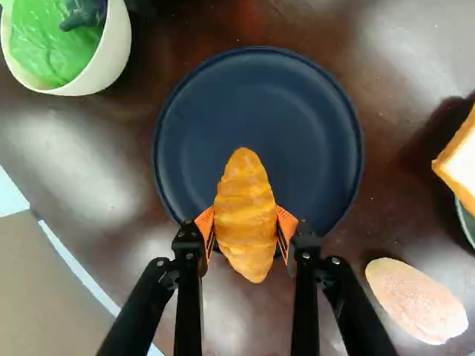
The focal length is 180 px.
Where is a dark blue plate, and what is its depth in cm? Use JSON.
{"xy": [266, 100], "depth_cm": 21.7}
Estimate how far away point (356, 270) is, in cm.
23.1
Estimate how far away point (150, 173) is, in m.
0.255
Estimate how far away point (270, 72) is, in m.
0.206
